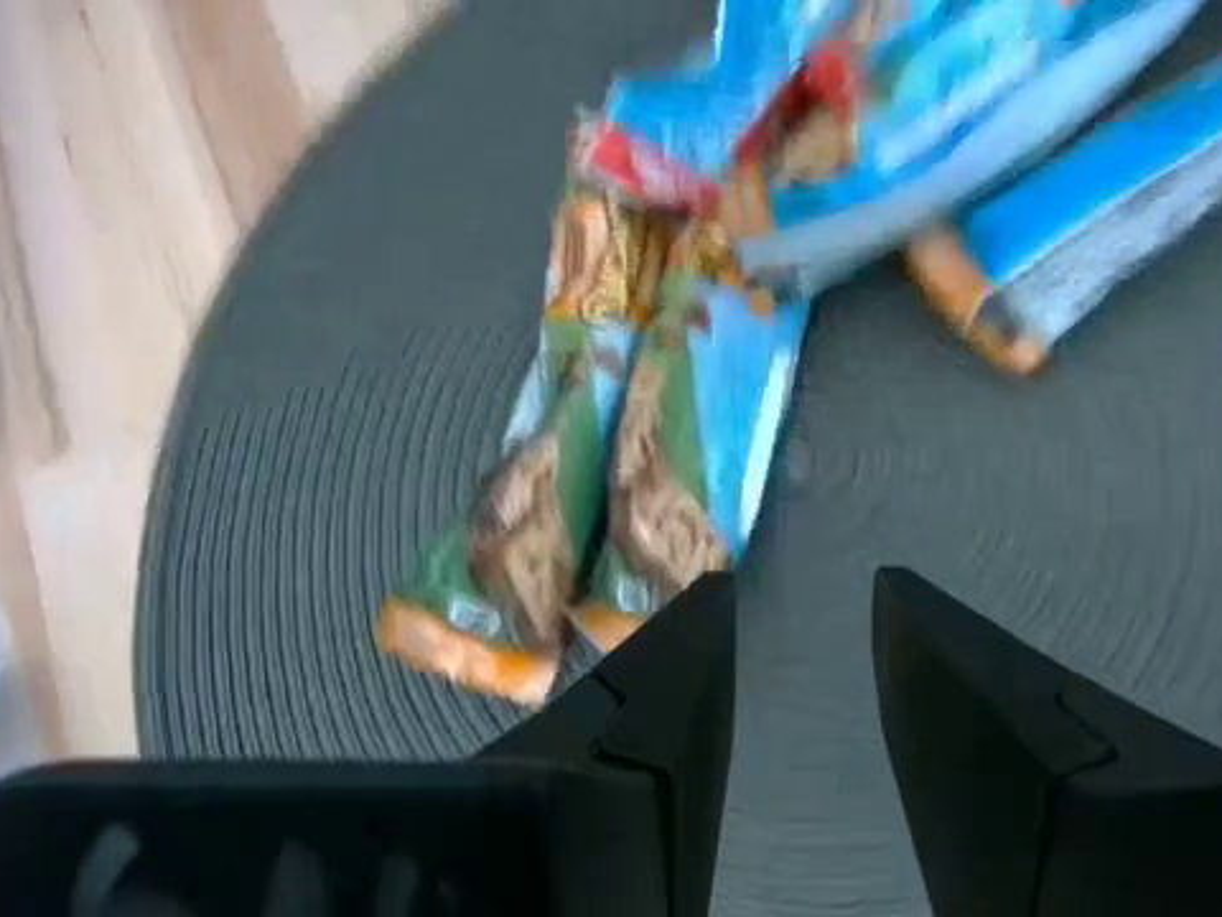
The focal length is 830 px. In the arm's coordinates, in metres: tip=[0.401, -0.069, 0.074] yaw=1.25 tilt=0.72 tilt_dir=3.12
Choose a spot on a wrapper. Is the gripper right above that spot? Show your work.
Wrapper: pixel (477, 612)
Spot straight below the gripper: (872, 667)
Error right in the image ~ -0.090 m
Error up in the image ~ 0.013 m
Image right, in the arm's axes = (cos(yaw), sin(yaw)) = (cos(1.25), sin(1.25)) = (0.315, 0.949)
Image up, in the arm's axes = (-sin(yaw), cos(yaw)) = (-0.949, 0.315)
Move = error right * image right + error up * image up = -0.090 * (0.315, 0.949) + 0.013 * (-0.949, 0.315) = (-0.041, -0.081) m
Goal = tip + move = (0.401, -0.069) + (-0.041, -0.081) = (0.360, -0.150) m
Length of the move = sqrt((-0.041)**2 + (-0.081)**2) = 0.091 m
Lined up (within 0.02 m)? 0.091 >= 0.02, so no
